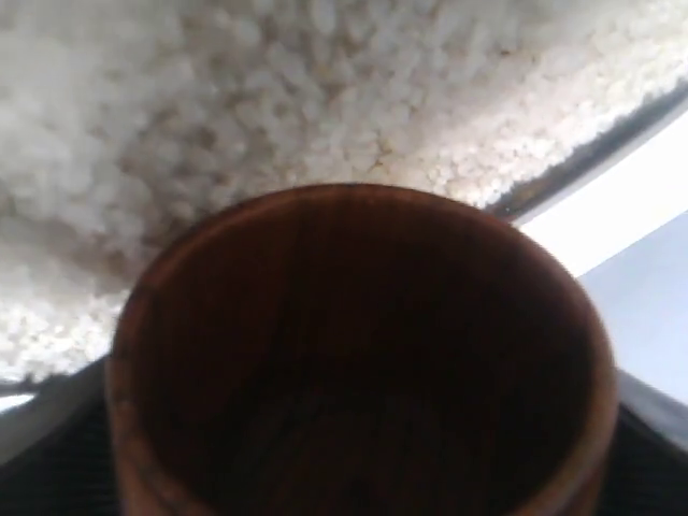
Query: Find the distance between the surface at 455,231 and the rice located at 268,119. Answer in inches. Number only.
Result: 1.5
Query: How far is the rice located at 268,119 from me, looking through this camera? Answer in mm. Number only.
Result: 91
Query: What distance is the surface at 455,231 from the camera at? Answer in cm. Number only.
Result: 9.4
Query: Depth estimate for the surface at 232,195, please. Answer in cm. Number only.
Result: 10.3
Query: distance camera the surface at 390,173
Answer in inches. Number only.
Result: 4.8
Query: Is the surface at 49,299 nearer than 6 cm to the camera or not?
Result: No.
